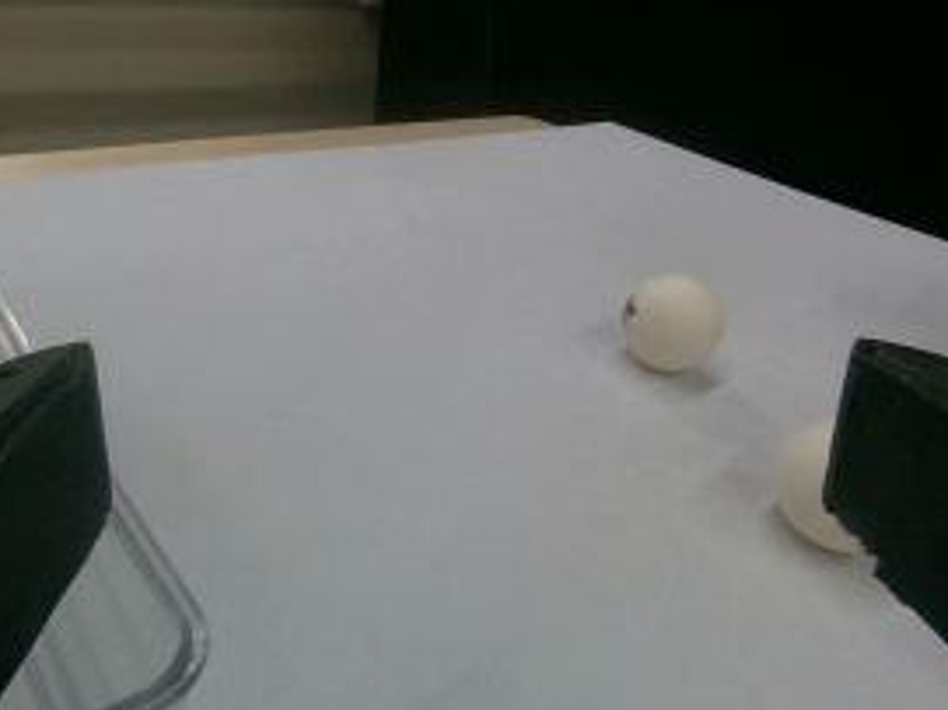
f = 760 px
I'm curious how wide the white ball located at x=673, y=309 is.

3.7 centimeters.

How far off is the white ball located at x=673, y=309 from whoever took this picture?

29.8 centimeters.

